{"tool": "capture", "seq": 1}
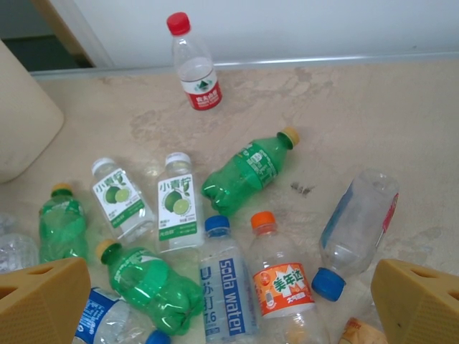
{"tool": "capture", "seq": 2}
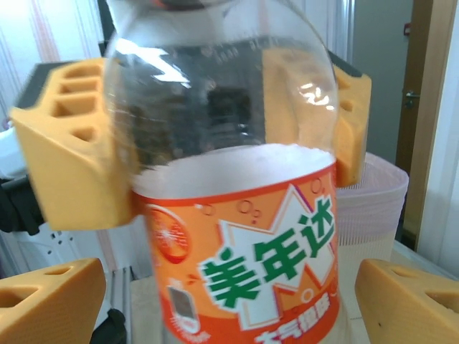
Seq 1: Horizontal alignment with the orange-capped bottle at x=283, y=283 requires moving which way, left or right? right
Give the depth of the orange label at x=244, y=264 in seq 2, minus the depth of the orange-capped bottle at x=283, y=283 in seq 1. -0.216 m
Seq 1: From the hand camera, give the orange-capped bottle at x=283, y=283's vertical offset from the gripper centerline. down 0.158 m
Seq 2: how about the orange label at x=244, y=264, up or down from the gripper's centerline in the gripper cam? up
